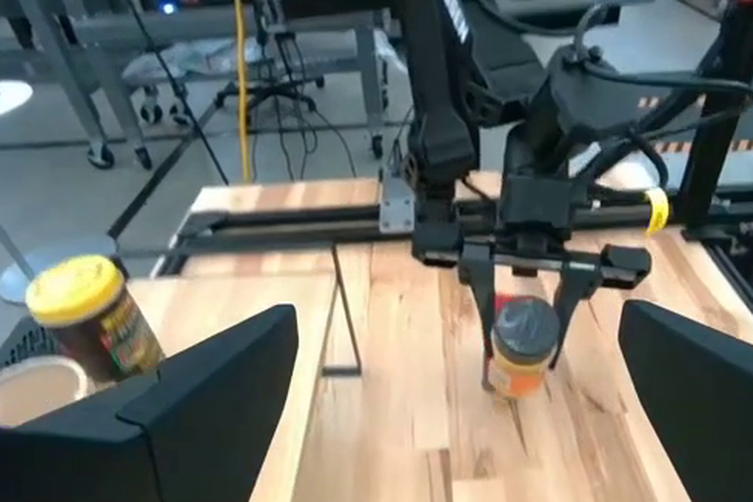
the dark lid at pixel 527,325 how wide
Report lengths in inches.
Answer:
1.7 in
